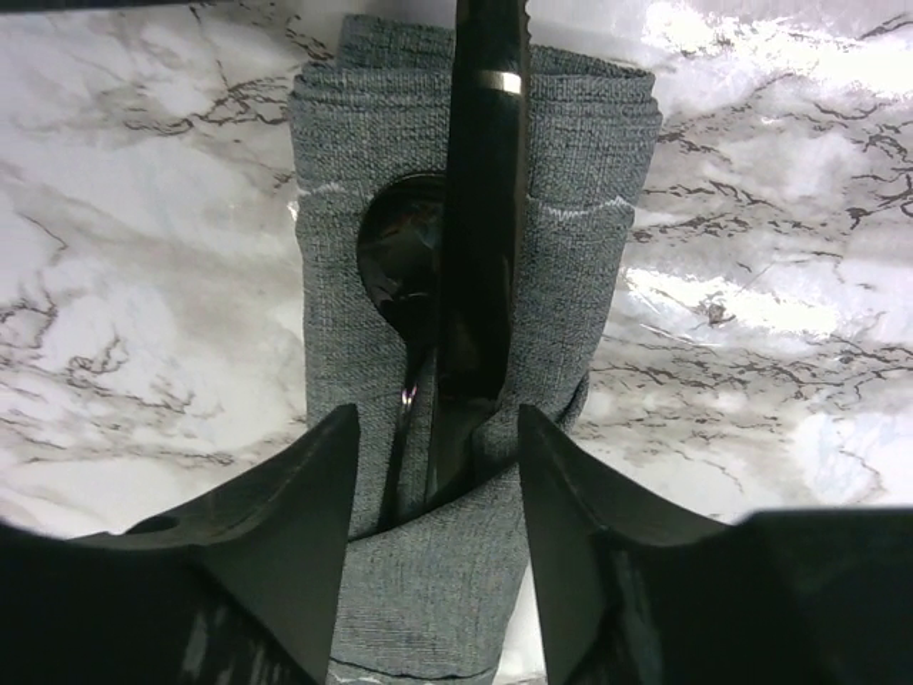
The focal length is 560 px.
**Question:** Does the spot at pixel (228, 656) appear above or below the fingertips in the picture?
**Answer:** Below.

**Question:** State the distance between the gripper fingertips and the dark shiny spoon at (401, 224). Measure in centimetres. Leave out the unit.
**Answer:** 5.2

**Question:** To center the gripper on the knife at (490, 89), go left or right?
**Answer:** right

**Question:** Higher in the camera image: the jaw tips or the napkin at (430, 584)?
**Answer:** The jaw tips.

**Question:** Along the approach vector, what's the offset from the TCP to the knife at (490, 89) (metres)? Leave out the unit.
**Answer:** 0.017

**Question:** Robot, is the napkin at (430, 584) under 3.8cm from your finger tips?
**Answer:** No.

